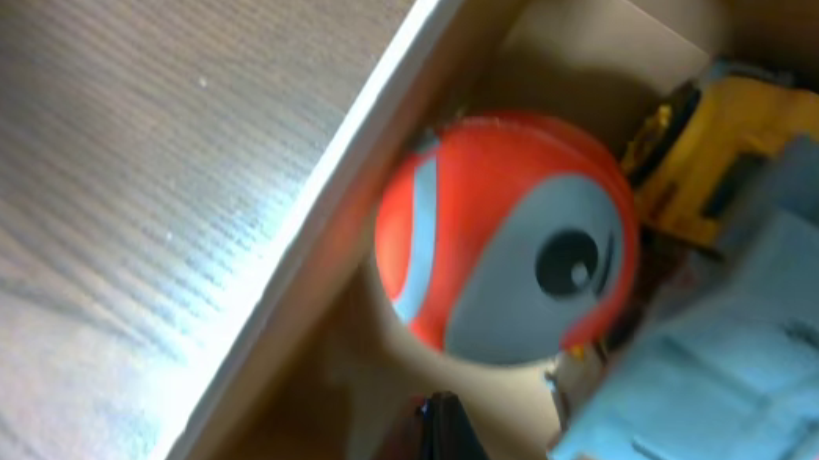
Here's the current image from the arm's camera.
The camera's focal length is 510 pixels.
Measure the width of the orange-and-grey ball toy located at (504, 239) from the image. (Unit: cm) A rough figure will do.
Somewhere near 5 centimeters.
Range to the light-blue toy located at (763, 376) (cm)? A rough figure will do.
Depth: 10 centimeters.
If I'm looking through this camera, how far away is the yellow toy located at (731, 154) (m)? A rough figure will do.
About 0.11 meters.
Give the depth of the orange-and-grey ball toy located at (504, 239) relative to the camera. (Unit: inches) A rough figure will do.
Estimated at 4 inches.
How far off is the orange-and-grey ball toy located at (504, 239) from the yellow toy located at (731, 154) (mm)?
~57 millimeters
